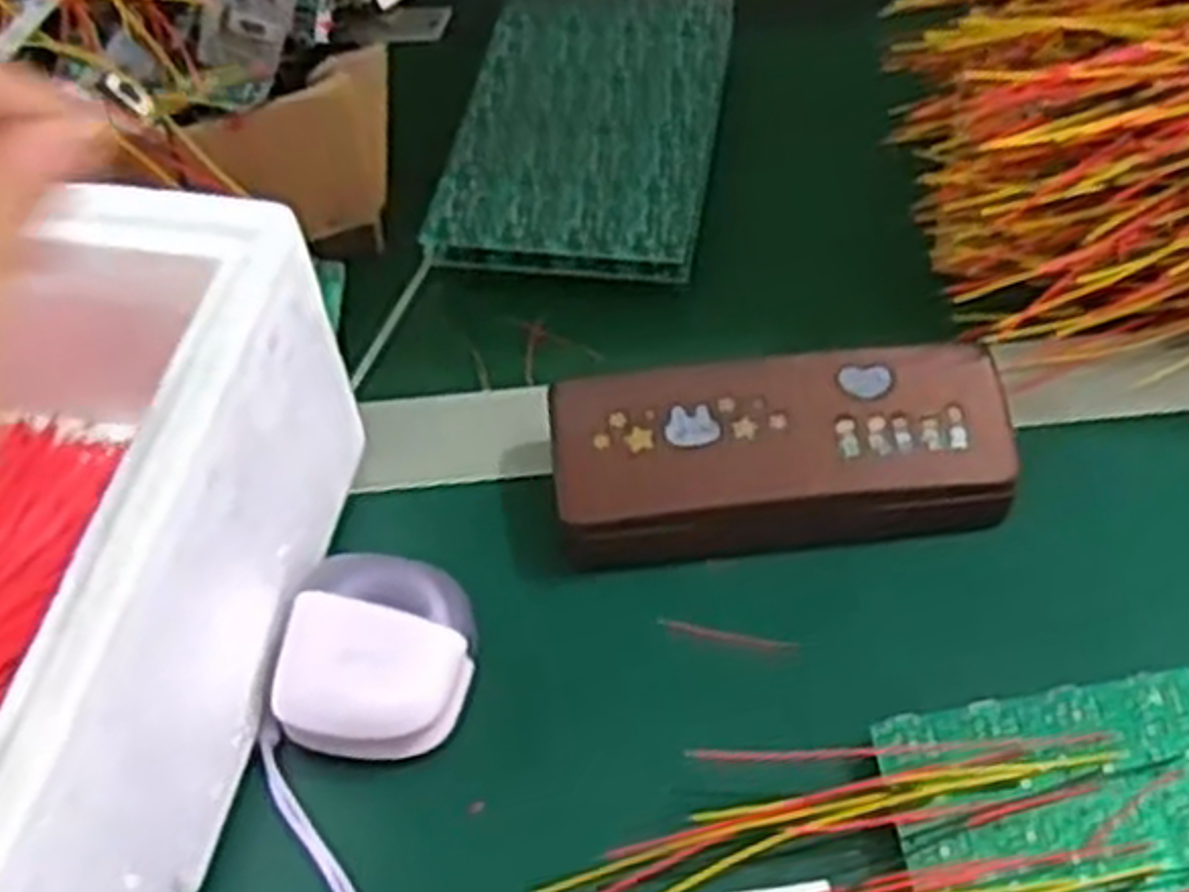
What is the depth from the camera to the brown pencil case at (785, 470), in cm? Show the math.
Edge pixels: (552, 476), (1015, 428)
Real size across the view ≈ 16.0 cm
Size in the image = √((1015 - 552)² + (476 - 428)²) = 465 px
Focal length ≈ 1370 px
Depth = focal length × real size / size in the image = 1370 × 16.0 / 465 = 47.1 cm
